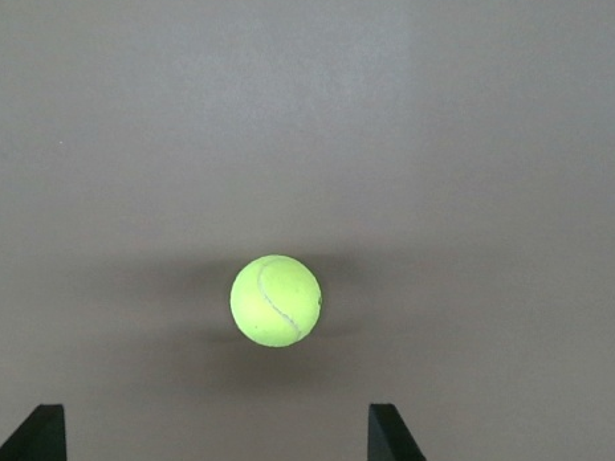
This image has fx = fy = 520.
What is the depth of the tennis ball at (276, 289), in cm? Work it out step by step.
Real size ~ 6.3 cm
Edge pixels: (276, 256), (276, 346)
Size in pixels = 346 - 256 = 90 px
Depth = focal length * real size / size in pixels = 520 * 6.3 / 90 = 36.4 cm
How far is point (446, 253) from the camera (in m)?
0.39
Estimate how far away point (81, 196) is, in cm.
39.4
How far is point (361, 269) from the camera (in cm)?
39.5
